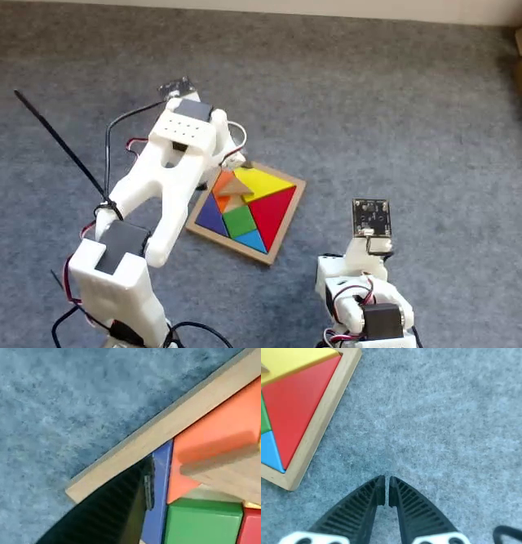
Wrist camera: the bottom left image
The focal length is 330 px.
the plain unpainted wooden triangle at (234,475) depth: 13.9 cm
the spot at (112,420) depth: 14.9 cm
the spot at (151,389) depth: 13.9 cm
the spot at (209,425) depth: 13.7 cm
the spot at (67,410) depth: 14.9 cm
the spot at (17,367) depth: 14.2 cm
